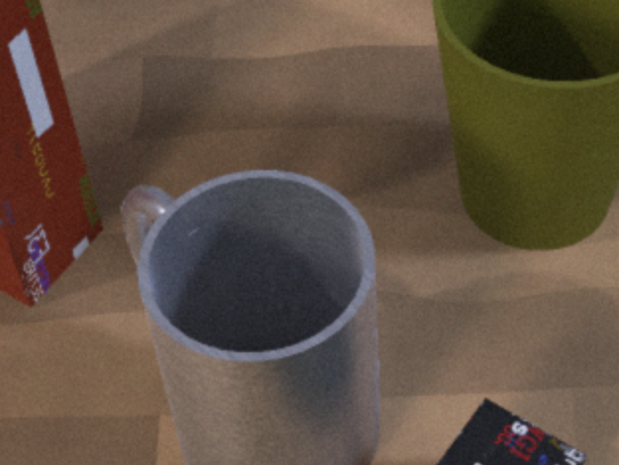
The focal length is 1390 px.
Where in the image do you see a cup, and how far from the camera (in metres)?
(550, 28), 0.528 metres

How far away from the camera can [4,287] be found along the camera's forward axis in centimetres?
53.2

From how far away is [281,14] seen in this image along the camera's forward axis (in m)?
0.623

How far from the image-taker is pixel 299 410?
16.51 inches

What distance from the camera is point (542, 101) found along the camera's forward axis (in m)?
0.452

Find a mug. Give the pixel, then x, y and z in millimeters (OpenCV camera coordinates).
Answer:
(264, 295), at (-16, 22, 486)

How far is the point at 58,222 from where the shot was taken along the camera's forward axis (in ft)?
1.712

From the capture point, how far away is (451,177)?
22.03 inches

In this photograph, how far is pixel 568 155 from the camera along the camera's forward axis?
0.478 metres

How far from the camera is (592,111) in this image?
0.457 m
